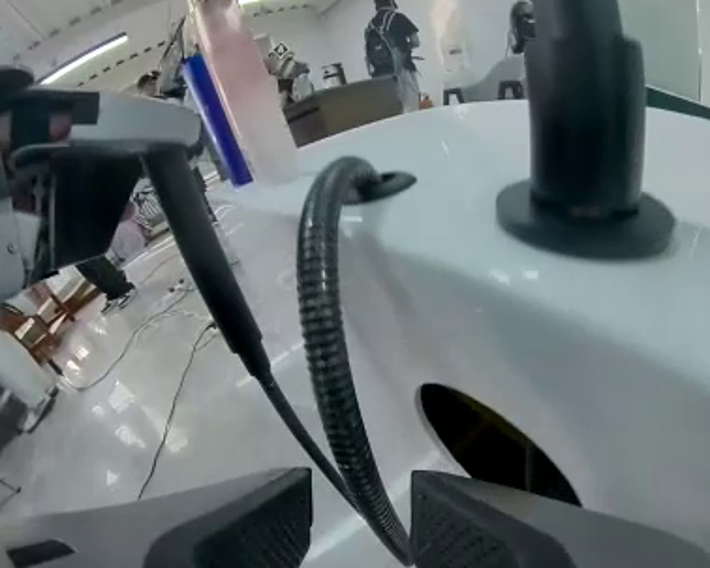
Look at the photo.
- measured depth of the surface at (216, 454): 68.2 cm.
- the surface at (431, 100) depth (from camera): 382.5 cm.
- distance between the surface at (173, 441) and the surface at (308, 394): 50.8 cm.
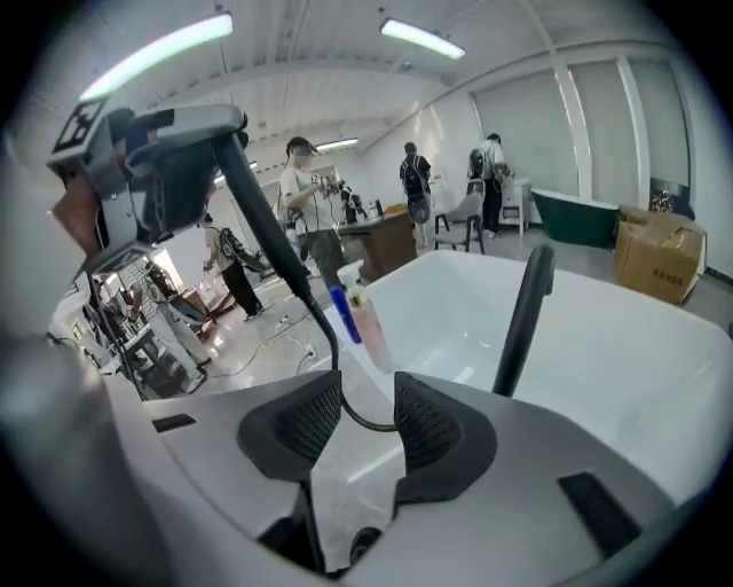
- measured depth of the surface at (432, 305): 93.5 cm.
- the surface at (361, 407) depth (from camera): 87.0 cm.
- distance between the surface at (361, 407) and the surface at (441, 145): 447.0 cm.
